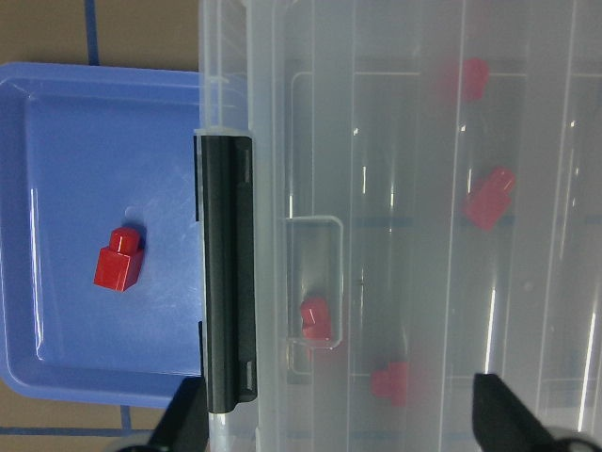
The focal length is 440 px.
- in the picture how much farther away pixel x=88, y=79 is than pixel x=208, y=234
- 4.9 in
